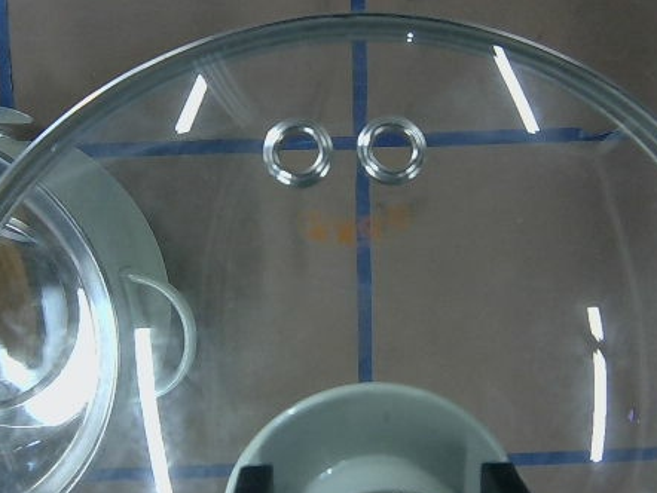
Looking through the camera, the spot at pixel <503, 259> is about 0.47 m away.
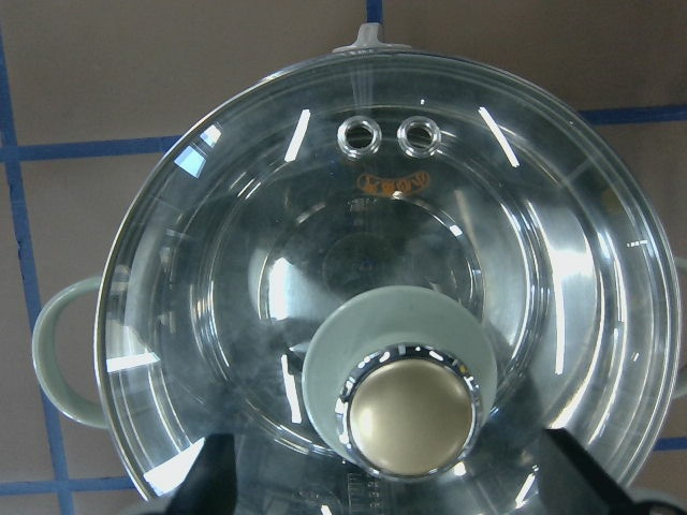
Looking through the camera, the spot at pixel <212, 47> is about 0.31 m away.
